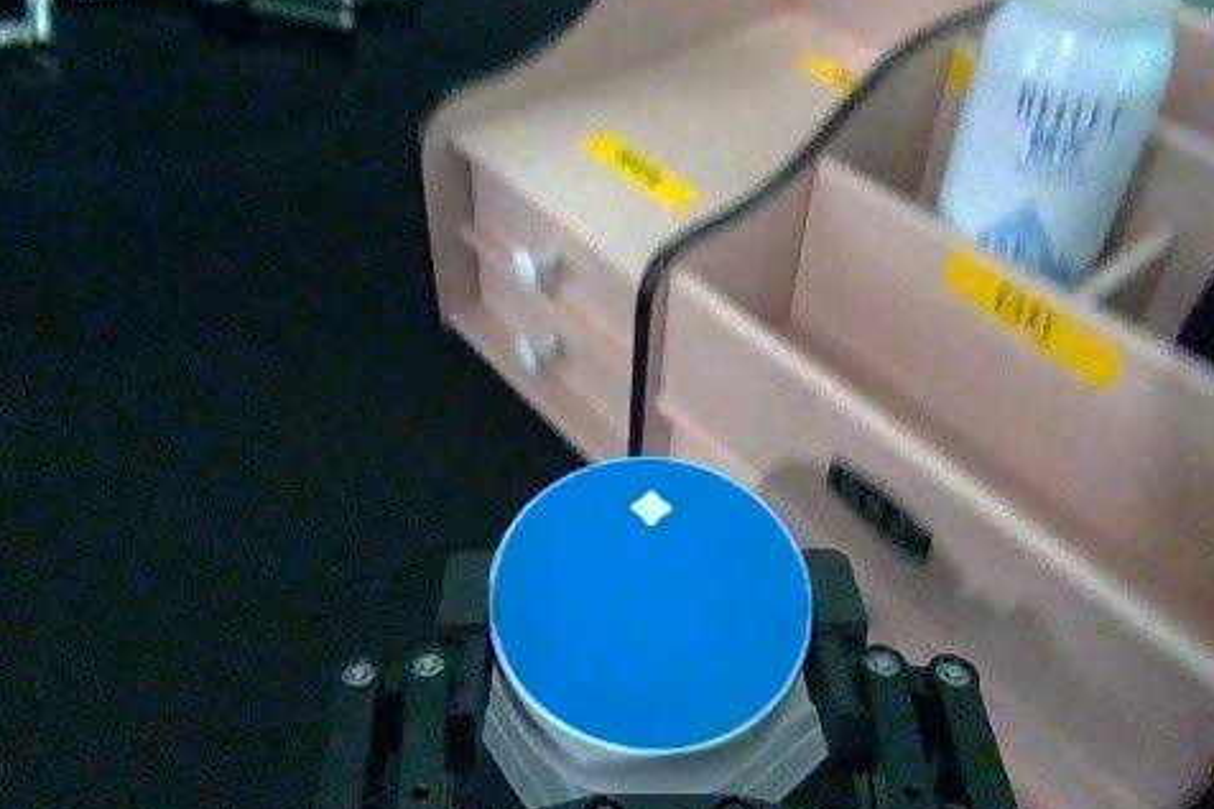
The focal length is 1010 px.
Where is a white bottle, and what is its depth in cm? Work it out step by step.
Location: (1069, 82)
Edges: (985, 33), (1161, 92)
Apparent size = sqrt((1161 - 985)^2 + (92 - 33)^2) = 186 px
Real size ≈ 4.2 cm
Distance = focal length * real size / apparent size = 1010 * 4.2 / 186 = 22.8 cm
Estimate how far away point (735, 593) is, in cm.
14.2
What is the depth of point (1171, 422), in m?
0.232
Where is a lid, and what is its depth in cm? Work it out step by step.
Location: (705, 654)
Edges: (490, 606), (809, 606)
Apparent size = 809 - 490 = 319 px
Real size ≈ 4.5 cm
Distance = focal length * real size / apparent size = 1010 * 4.5 / 319 = 14.2 cm
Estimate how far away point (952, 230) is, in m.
0.267
